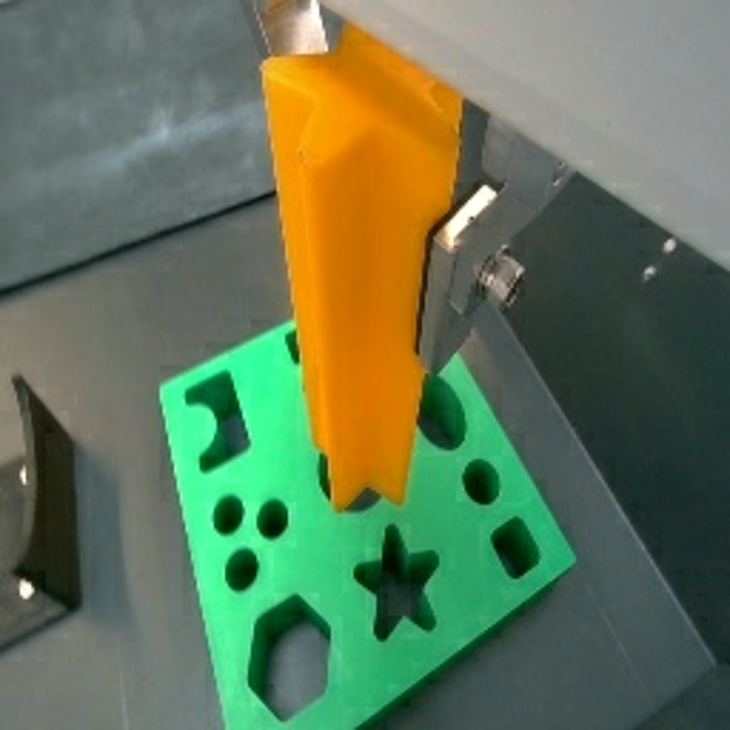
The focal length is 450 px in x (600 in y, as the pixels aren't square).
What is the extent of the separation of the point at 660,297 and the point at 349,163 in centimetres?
28.4

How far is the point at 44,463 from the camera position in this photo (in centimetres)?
33.2

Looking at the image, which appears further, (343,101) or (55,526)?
(55,526)

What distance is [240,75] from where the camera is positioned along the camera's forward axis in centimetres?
51.2

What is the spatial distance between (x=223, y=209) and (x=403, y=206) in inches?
17.40

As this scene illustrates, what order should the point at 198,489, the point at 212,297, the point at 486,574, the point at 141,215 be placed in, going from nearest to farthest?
the point at 486,574 < the point at 198,489 < the point at 212,297 < the point at 141,215

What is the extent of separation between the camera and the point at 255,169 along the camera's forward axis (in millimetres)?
523

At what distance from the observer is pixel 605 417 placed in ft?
1.162

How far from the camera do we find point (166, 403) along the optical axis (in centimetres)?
34.8

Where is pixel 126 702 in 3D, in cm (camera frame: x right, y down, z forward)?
(-15.7, 17.3, 30.0)

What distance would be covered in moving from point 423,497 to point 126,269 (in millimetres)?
375

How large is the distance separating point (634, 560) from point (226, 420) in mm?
342

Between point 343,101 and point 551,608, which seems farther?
point 551,608

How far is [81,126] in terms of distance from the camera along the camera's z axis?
18.65 inches

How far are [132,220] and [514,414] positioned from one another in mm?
430

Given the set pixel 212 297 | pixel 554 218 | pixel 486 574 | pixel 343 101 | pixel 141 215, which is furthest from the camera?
pixel 141 215

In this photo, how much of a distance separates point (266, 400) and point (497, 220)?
263 mm

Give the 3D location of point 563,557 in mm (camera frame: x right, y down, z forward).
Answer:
(136, 95, 291)

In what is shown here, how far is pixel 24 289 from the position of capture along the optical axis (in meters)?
0.473

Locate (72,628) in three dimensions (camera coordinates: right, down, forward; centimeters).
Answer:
(-20.8, 14.5, 32.2)

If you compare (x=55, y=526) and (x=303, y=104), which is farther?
(x=55, y=526)

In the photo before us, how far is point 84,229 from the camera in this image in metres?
0.480

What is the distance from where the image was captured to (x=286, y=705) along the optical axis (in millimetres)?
296
